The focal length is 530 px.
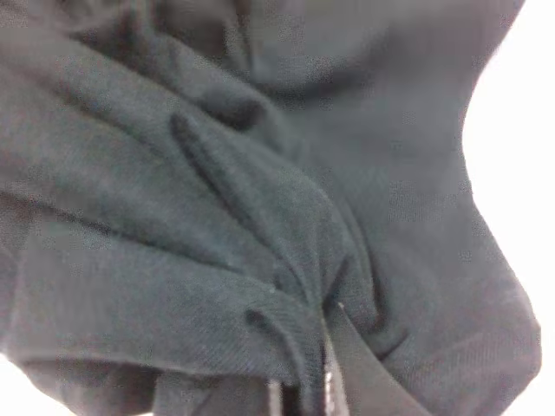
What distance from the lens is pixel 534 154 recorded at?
269mm

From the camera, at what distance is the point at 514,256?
268 millimetres

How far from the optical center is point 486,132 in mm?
267

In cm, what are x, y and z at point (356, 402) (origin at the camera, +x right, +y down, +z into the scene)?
(1.2, 3.1, 8.4)

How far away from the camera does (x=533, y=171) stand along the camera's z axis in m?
0.269

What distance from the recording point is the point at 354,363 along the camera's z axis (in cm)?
9.4

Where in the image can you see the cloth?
(218, 217)

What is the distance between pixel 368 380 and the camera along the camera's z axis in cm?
8.9

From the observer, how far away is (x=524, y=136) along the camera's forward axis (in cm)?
26.8

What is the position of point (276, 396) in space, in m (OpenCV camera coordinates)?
(0.000, 0.029, 0.082)

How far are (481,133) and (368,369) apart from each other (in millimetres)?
205

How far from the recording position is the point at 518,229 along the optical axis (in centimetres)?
26.9

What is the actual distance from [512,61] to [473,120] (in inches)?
1.39
